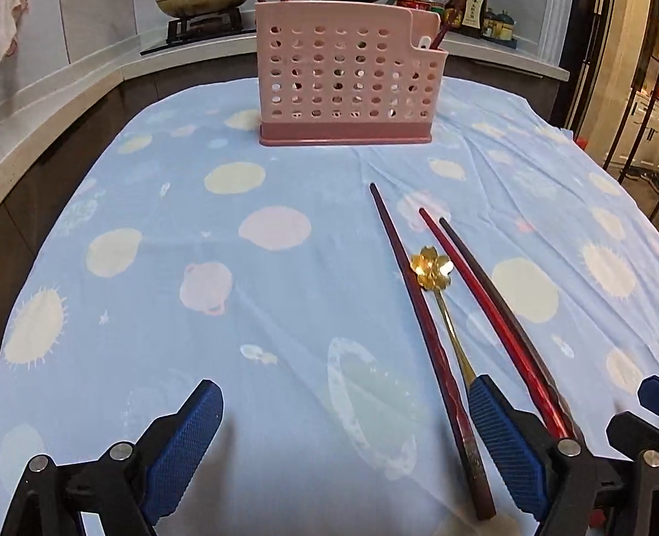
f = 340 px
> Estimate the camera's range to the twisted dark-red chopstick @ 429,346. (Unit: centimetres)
16.4 cm.
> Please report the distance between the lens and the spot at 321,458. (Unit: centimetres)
12.5 cm.
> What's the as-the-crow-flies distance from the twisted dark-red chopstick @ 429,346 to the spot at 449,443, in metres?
0.052 m.
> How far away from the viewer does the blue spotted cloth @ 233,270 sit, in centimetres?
19.9 cm.
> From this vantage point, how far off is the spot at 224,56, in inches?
25.4 in.
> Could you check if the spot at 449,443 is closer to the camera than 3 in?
No.
